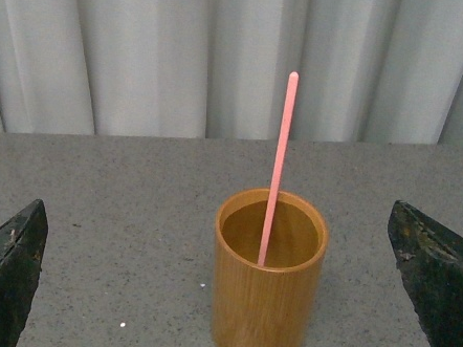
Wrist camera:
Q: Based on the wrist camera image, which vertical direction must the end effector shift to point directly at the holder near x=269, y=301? down
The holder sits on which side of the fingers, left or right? right
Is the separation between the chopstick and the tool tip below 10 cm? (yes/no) No.
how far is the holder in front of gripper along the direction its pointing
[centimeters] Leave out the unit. 10.8
